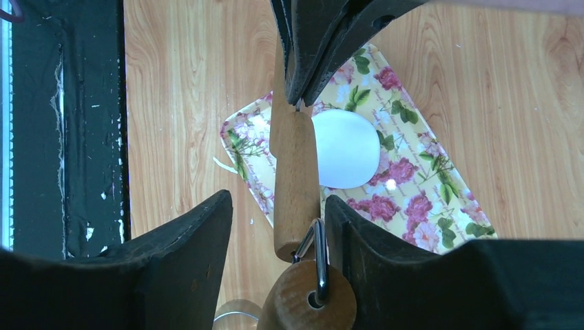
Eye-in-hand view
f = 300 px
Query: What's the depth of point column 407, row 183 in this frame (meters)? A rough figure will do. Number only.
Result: 0.35
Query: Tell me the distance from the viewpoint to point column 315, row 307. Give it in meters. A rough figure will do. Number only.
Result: 0.09
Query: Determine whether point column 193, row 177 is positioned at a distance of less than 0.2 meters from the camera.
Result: no
